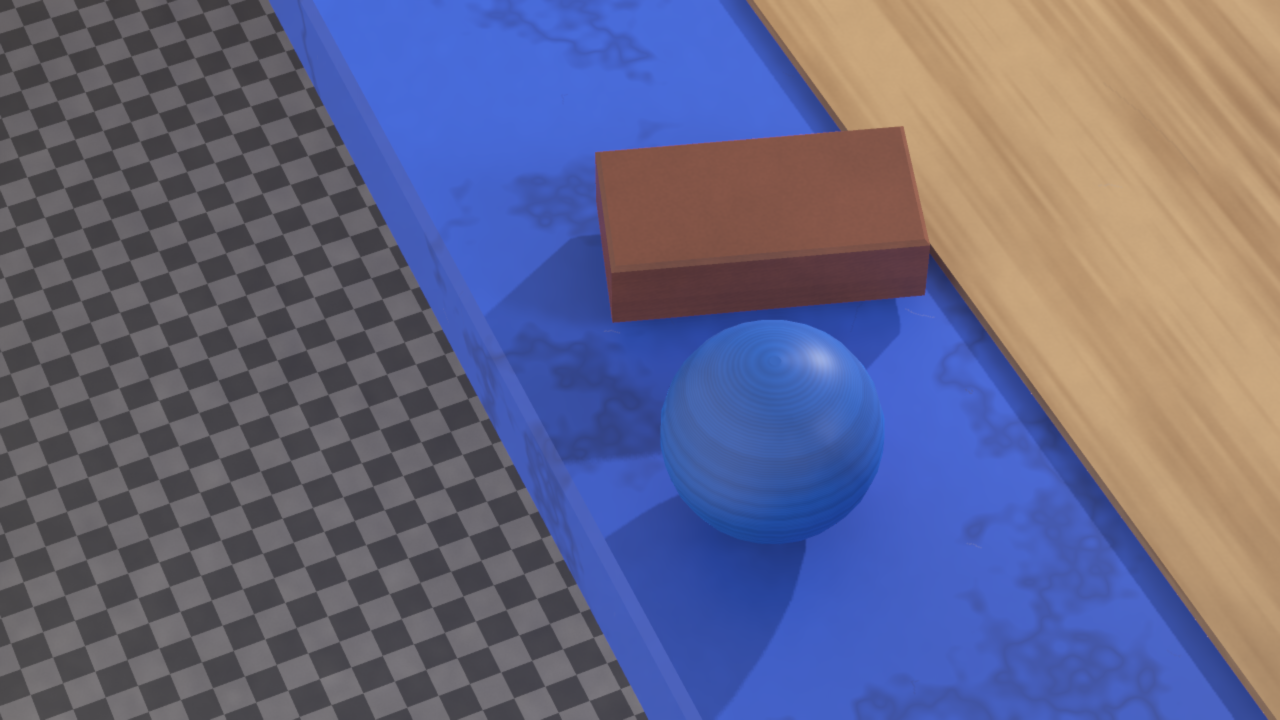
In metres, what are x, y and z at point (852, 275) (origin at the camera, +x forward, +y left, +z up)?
(0.580, -0.040, 0.016)

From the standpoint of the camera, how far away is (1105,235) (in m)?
0.598

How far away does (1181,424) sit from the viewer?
0.569 metres

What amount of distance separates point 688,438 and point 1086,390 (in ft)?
0.280

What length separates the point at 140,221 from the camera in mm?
1590

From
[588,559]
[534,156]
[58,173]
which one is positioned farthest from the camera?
[58,173]

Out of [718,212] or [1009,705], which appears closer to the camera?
[1009,705]

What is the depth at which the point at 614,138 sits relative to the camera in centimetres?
61.9

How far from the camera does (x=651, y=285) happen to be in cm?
57.6

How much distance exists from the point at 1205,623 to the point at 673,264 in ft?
0.385

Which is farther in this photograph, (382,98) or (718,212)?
(382,98)

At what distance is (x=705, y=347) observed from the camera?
21.29 inches

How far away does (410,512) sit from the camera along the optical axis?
1.472 metres

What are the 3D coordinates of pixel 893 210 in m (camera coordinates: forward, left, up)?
(0.580, -0.048, 0.028)

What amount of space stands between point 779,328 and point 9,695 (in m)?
0.938

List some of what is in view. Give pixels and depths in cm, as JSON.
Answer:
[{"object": "ball", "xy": [772, 431], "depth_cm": 52.7}]

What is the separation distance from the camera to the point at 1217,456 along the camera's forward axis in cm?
56.4

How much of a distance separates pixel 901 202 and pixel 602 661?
0.856m
